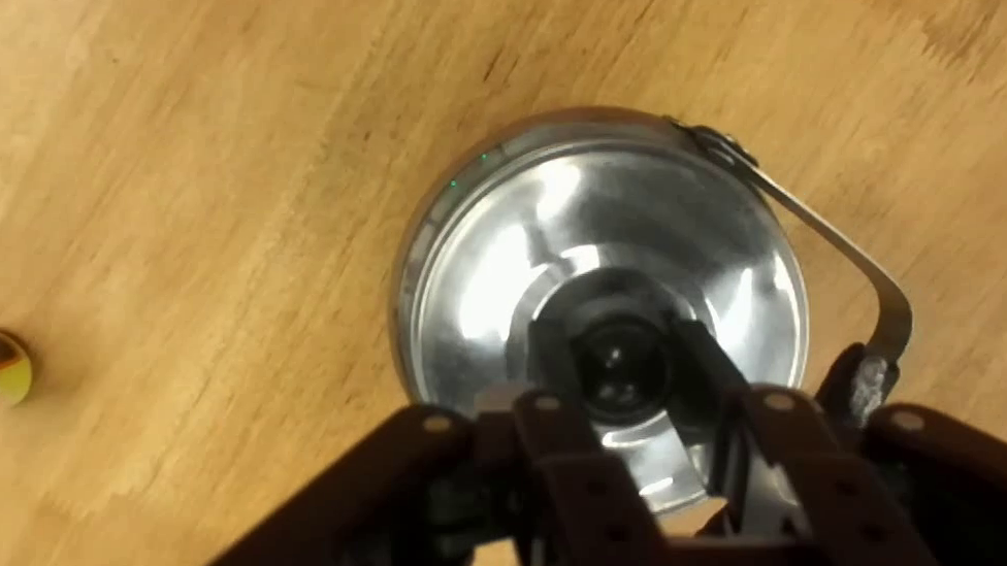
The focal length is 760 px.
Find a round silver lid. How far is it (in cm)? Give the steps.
Position in the image: (588, 196)
Edges: (398, 273), (785, 238)
Apparent size = √((785 - 398)² + (273 - 238)²) = 389 px
Actual size ≈ 9.4 cm
Depth = focal length × actual size / apparent size = 760 × 9.4 / 389 = 18.4 cm
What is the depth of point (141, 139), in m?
0.252
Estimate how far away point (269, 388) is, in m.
0.267
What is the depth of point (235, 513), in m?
0.274
